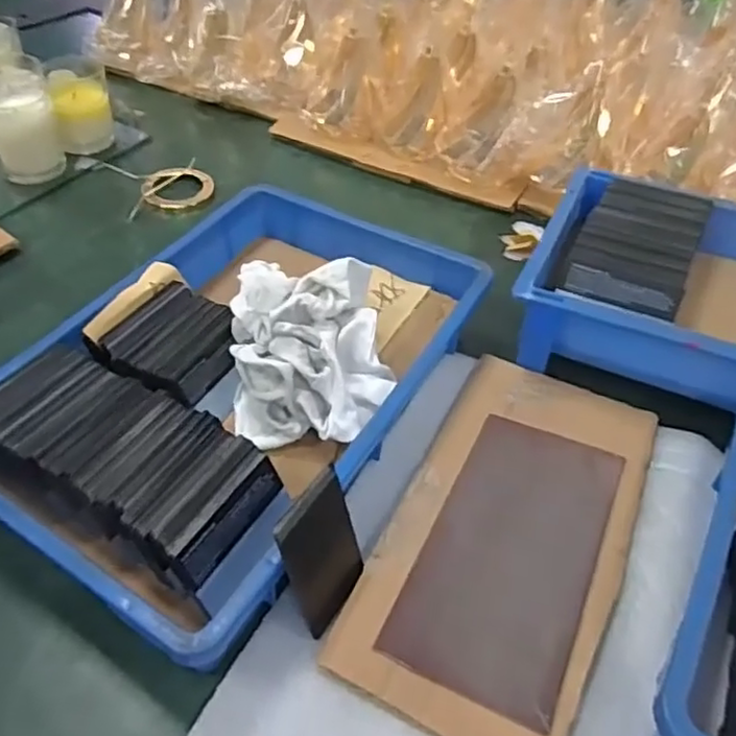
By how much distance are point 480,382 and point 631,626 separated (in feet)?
0.637

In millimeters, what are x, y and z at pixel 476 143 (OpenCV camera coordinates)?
(113, -237, 699)

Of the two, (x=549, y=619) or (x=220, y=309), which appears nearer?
(x=549, y=619)

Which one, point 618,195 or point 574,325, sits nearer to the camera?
point 574,325

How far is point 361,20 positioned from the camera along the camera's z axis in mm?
722

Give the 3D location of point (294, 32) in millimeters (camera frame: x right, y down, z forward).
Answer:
(-89, -409, 787)

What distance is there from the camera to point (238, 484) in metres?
0.403

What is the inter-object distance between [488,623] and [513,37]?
2.340 feet

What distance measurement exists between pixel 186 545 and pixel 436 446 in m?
0.194

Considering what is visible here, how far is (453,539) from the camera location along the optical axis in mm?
439

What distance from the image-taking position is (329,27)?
823 mm

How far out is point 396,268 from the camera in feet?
1.934

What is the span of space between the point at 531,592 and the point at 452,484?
8.3cm

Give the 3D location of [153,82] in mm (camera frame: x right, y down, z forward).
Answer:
(-296, -394, 881)

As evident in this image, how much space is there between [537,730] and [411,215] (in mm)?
512

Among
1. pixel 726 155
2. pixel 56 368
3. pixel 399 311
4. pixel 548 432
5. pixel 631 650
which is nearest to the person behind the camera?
pixel 631 650

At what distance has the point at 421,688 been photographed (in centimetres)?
38.2

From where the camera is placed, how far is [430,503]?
0.455 metres

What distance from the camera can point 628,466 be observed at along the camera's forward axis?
0.490 m

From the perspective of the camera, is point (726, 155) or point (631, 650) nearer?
point (631, 650)

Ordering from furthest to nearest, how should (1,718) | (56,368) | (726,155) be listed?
(726,155)
(56,368)
(1,718)

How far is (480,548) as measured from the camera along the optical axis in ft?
1.432

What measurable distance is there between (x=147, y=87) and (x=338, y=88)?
1.029 feet
